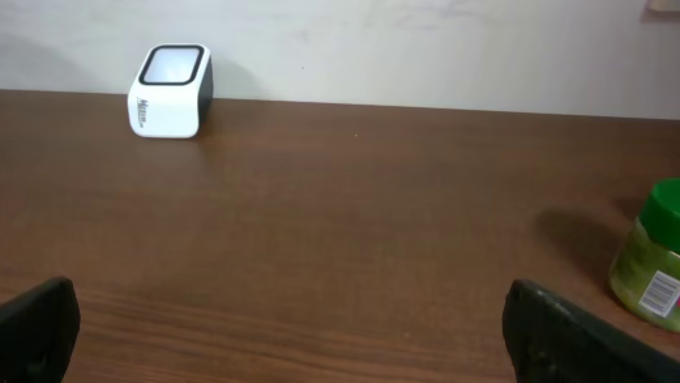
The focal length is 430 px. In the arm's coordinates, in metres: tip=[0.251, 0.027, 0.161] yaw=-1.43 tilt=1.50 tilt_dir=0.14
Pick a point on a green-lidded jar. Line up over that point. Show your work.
Green-lidded jar: at (666, 255)
Spot straight below the gripper: below the image
Error right in the image: about 0.236 m
Error up in the image: about 0.134 m
Image right, in the arm's axes = (cos(yaw), sin(yaw)) = (cos(-1.43), sin(-1.43)) = (0.140, -0.990)
Image up, in the arm's axes = (-sin(yaw), cos(yaw)) = (0.990, 0.140)
Move = error right * image right + error up * image up = 0.236 * (0.140, -0.990) + 0.134 * (0.990, 0.140) = (0.166, -0.215) m
New position = tip + move = (0.251, 0.027) + (0.166, -0.215) = (0.417, -0.188) m
Length of the move = sqrt(0.166^2 + (-0.215)^2) = 0.272 m
Already lined up (within 0.02 m)? 0.272 >= 0.02, so no
